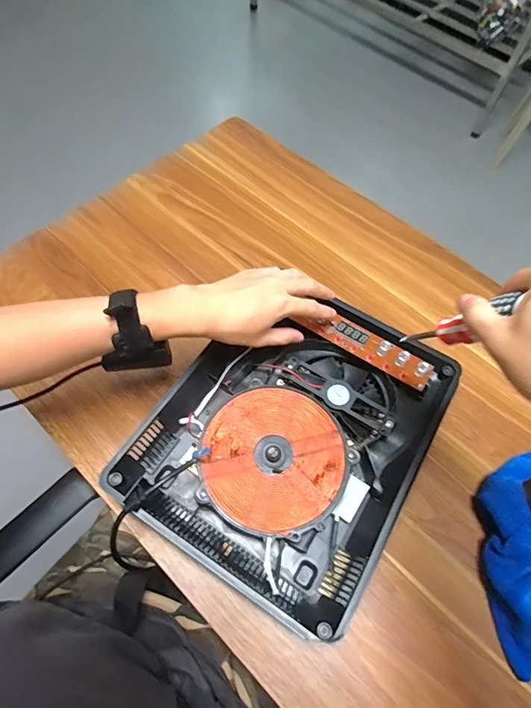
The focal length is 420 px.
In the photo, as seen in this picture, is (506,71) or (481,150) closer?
(506,71)

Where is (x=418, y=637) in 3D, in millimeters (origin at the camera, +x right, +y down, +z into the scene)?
(154, 286, 427)

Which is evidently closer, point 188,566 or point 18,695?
point 18,695

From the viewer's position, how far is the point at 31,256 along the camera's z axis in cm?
62.0

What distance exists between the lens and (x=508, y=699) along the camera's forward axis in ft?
1.307

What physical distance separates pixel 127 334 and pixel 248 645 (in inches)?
12.85

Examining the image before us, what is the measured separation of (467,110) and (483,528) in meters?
2.173

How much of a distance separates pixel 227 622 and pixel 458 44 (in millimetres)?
2478

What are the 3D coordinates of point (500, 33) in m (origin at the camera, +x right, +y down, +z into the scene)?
(1.034, -1.412, 1.867)

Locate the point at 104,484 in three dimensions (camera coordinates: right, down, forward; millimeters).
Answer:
(-162, 132, 428)

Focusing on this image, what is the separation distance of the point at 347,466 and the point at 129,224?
1.570ft

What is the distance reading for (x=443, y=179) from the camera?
2.183 m

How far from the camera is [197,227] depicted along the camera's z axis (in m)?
0.665

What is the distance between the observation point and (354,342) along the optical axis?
521 millimetres

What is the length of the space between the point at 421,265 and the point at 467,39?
1.916 metres

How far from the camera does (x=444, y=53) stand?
2.003 m

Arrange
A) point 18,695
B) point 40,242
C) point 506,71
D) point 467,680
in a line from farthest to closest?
1. point 506,71
2. point 40,242
3. point 467,680
4. point 18,695

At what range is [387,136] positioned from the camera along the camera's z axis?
2.277 meters

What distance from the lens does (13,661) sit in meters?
0.260

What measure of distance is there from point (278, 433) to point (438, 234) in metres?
2.172

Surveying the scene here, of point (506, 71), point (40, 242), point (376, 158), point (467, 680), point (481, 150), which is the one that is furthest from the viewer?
point (376, 158)

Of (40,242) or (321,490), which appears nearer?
(321,490)

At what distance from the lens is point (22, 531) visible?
537mm
